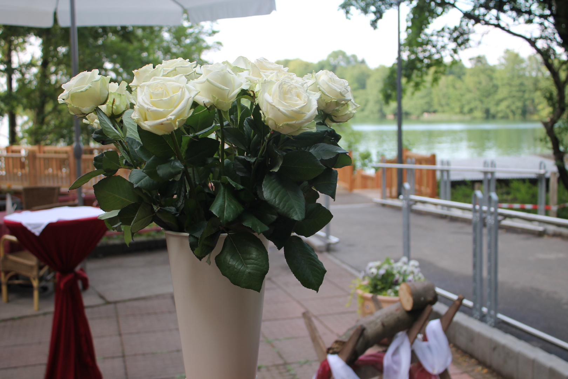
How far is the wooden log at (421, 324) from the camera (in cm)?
245.1
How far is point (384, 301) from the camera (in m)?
3.385
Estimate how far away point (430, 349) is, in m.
2.305
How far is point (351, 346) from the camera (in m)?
2.131
